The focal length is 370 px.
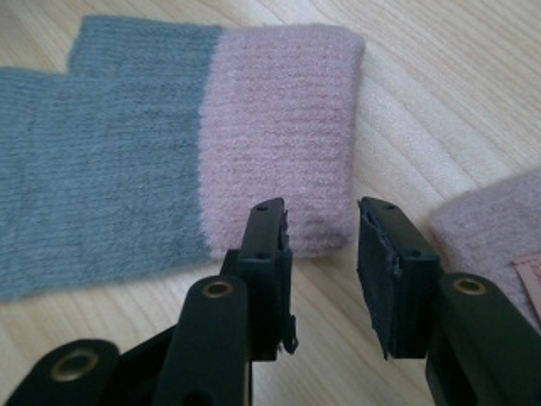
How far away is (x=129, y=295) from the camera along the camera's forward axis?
0.137 m

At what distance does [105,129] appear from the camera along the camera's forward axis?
0.466ft

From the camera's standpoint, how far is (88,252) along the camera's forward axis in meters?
0.136

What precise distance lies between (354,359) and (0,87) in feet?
0.570

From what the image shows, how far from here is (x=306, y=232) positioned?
0.395ft

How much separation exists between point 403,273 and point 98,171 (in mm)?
116

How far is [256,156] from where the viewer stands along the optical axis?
0.128 meters

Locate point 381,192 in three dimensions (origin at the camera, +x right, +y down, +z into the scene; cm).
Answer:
(4.0, -0.4, 13.0)

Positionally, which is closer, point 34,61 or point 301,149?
point 301,149

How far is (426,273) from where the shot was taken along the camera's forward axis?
0.224 ft

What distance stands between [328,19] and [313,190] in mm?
73

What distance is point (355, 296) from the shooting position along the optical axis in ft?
0.410

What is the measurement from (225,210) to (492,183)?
93 millimetres

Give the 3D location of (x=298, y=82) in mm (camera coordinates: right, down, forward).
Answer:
(10, -42, 128)

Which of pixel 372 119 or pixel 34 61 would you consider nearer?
pixel 372 119

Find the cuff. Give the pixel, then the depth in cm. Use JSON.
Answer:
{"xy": [281, 134], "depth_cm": 12.7}

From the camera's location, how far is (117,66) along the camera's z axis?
149 mm
